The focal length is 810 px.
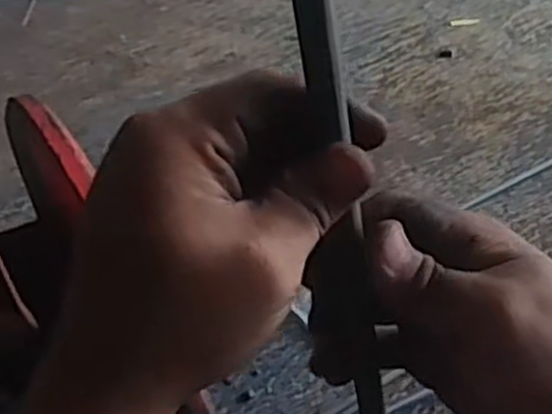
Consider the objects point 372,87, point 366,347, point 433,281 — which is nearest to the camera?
point 433,281

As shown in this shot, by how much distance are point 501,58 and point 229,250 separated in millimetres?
1398

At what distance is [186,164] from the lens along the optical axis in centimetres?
24.1

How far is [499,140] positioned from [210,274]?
1187mm

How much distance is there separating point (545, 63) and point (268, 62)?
0.52 metres

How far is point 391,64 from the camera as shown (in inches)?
60.06

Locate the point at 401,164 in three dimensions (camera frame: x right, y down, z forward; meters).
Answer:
(0.206, -0.070, 1.321)

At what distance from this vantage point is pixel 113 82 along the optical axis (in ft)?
5.05

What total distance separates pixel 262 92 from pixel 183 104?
2.4 centimetres

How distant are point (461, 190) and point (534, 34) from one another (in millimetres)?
489

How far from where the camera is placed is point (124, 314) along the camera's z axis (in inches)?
9.39

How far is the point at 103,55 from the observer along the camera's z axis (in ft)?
5.23

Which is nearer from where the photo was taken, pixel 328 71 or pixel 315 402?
pixel 328 71

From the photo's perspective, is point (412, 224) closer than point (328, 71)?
No

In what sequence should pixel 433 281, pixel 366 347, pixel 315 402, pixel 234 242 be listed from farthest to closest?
pixel 315 402 → pixel 366 347 → pixel 433 281 → pixel 234 242

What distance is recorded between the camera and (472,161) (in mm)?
1312

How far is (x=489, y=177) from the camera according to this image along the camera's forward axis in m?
1.28

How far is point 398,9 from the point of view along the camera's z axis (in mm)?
1677

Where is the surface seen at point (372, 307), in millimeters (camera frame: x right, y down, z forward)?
(39, 40, 319)

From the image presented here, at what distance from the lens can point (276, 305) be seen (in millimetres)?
239

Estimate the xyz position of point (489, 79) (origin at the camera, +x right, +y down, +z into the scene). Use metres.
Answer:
(0.392, -0.234, 1.478)

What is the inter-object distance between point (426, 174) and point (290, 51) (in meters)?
0.43

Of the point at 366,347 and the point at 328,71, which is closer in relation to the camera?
the point at 328,71
